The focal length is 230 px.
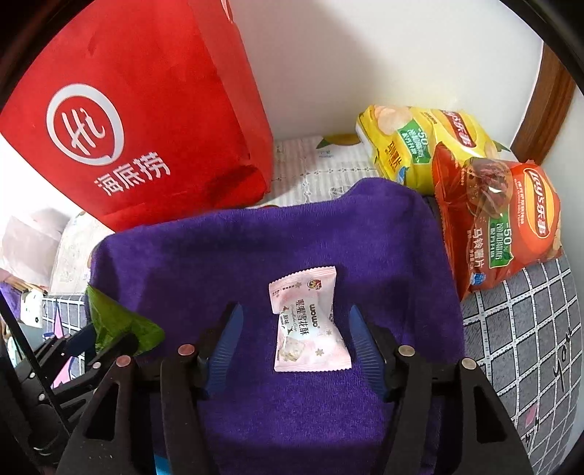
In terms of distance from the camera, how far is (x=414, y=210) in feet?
0.474

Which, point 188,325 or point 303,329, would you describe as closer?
point 303,329

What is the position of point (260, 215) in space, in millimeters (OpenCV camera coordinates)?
(-28, -26, 171)

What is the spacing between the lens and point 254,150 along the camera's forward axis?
0.167m

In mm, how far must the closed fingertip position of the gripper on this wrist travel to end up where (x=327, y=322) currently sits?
27

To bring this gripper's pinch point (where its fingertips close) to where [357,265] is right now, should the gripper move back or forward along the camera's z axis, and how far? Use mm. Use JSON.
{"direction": "forward", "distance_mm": 34}

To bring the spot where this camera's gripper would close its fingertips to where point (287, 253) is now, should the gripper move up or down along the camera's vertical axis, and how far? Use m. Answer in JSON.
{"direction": "up", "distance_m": 0.033}

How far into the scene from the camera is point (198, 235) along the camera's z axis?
0.180 metres

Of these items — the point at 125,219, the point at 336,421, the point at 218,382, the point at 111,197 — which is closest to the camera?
the point at 218,382

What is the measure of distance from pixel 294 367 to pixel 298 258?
8.3cm

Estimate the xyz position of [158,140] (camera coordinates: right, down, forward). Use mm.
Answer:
(-96, -76, 122)

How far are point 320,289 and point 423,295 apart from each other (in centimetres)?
7.1

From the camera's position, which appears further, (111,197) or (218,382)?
(111,197)

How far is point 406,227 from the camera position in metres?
0.146

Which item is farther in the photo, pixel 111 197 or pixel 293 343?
pixel 111 197

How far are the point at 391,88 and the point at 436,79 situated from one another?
6.9cm

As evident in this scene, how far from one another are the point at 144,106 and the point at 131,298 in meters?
0.191

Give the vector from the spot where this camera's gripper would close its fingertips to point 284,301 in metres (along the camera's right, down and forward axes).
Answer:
(-0.010, 0.001, 0.027)

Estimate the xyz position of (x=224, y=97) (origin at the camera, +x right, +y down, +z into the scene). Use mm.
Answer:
(-44, -91, 109)

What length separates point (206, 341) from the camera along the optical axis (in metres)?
0.076

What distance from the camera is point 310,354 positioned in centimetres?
14.1

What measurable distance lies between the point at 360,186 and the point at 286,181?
84 millimetres

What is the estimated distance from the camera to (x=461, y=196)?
13.0 cm

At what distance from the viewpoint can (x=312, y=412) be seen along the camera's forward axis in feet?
0.430

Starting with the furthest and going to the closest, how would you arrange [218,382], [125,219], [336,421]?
[125,219] > [336,421] > [218,382]

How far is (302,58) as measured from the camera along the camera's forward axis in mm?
172

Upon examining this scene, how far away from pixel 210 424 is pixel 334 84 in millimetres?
355
